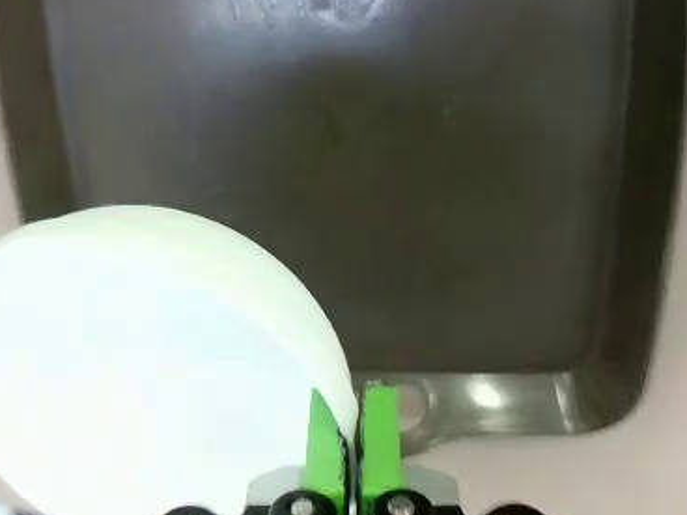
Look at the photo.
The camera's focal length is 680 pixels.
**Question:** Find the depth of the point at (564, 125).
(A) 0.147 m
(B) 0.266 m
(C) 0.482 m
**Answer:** B

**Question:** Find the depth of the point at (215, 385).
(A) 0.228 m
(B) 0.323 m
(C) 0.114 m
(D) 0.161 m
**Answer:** D

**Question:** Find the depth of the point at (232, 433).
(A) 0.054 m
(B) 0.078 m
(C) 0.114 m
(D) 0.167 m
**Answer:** D

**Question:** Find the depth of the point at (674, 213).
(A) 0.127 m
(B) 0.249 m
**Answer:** B

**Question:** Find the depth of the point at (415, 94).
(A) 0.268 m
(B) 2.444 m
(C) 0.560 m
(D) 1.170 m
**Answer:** A

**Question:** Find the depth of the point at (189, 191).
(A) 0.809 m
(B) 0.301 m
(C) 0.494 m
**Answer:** B

